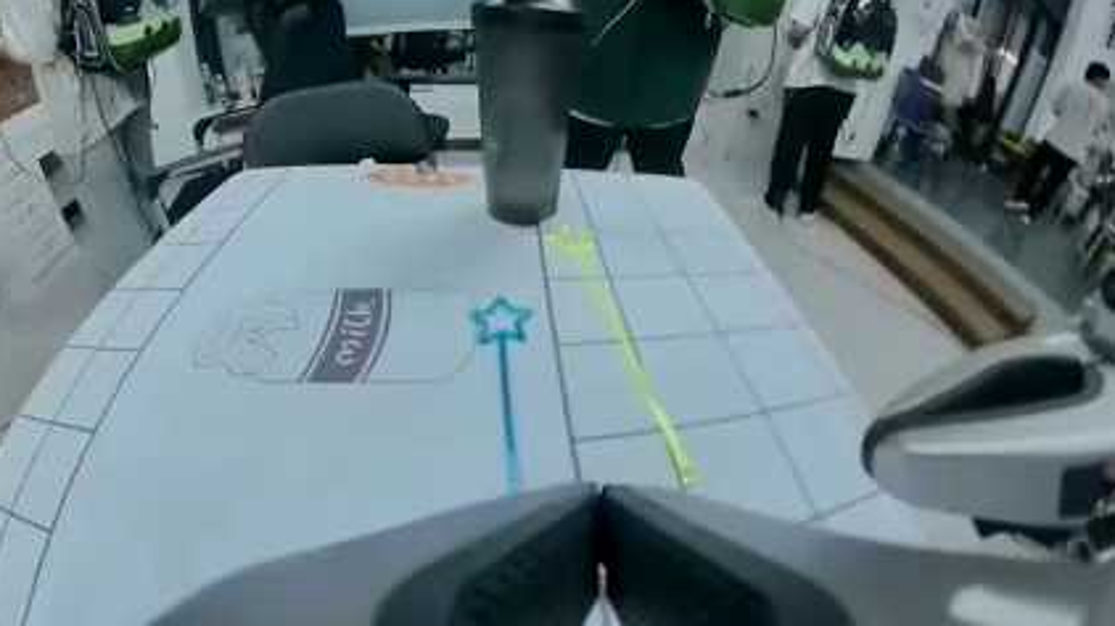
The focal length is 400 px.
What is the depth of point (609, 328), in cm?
26.9
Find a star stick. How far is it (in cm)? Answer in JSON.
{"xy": [505, 402], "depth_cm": 21.4}
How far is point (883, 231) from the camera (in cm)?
222.2
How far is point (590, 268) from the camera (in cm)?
32.3
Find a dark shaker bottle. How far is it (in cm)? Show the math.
Pixel: (524, 106)
Edge pixels: (479, 95), (572, 95)
Size in the image = 572 - 479 = 93 px
True size ≈ 7.4 cm
Depth = focal length * true size / size in the image = 400 * 7.4 / 93 = 31.8 cm
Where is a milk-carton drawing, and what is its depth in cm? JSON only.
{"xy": [331, 334], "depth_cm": 23.3}
